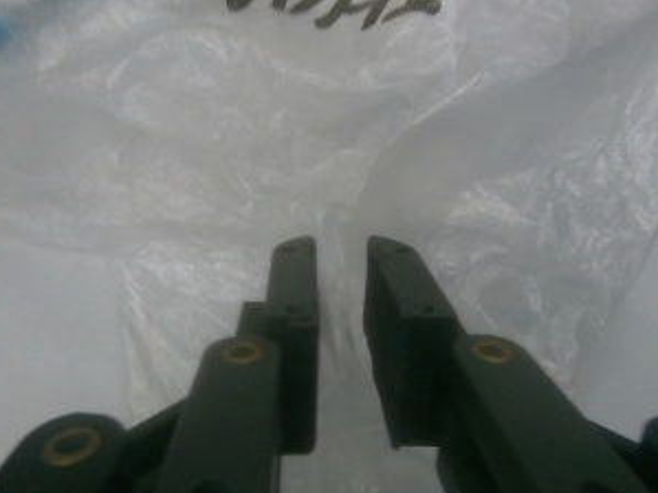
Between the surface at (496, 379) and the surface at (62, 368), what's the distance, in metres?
0.120
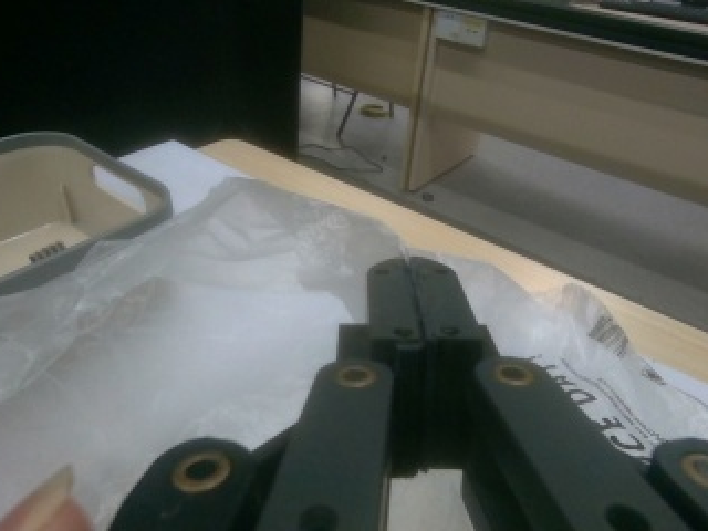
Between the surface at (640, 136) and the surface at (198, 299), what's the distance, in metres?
1.449
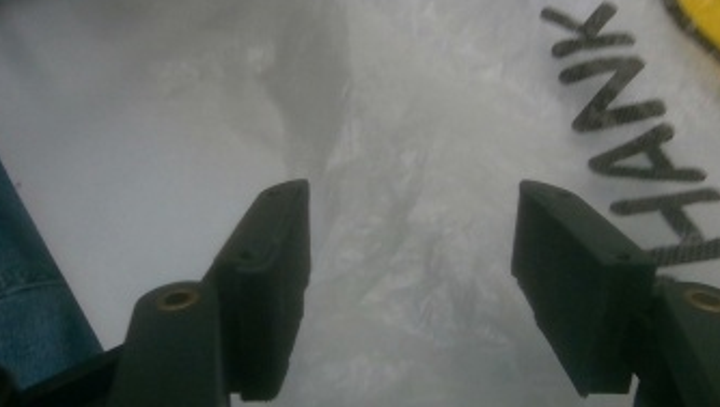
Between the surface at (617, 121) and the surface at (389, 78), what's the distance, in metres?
0.091
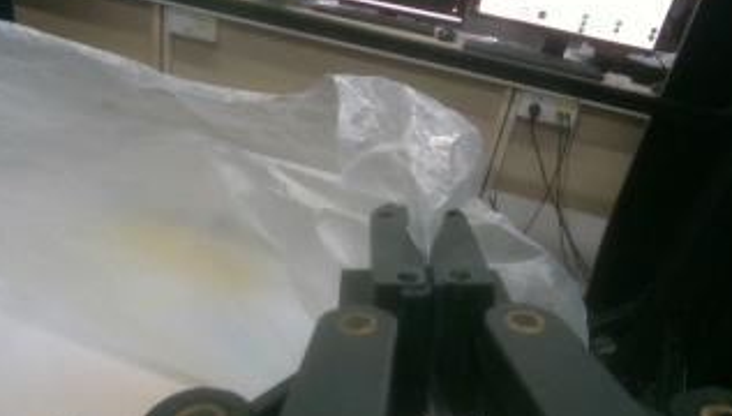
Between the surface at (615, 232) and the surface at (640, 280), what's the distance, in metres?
0.143
